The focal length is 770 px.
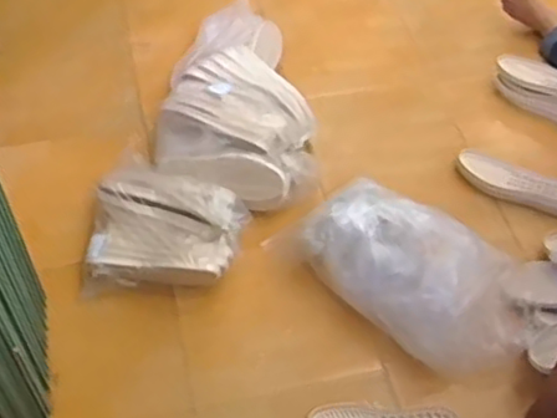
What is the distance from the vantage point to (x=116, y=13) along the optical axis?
2072 mm

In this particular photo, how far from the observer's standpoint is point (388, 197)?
5.231 ft

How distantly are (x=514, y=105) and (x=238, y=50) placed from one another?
752 millimetres

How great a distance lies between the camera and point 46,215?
1774mm

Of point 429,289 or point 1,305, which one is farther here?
point 429,289

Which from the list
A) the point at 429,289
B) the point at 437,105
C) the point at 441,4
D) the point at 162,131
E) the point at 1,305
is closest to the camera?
the point at 1,305

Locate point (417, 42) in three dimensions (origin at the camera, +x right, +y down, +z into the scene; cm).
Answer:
(37.8, -45.3, 211.3)

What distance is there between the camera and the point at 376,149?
6.228 feet

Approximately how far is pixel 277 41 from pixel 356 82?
241 mm

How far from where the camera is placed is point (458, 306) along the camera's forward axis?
1.482m

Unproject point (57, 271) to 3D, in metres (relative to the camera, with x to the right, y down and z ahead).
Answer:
(-0.488, 0.139, 1.690)

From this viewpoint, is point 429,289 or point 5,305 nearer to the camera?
point 5,305

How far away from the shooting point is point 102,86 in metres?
1.962

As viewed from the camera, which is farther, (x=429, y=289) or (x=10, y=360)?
(x=429, y=289)

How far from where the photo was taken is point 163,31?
6.846 ft

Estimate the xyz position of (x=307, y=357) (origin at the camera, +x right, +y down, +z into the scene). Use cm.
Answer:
(6.0, 30.6, 159.1)

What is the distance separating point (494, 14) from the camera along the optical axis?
218.2 cm

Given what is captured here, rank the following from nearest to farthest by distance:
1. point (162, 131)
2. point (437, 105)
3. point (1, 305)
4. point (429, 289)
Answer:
point (1, 305) → point (429, 289) → point (162, 131) → point (437, 105)

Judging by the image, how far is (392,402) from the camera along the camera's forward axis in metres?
1.530

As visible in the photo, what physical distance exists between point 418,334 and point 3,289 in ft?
2.532

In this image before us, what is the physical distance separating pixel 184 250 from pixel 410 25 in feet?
3.329

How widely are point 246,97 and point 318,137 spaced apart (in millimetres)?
238

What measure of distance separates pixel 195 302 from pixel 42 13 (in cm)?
95.1
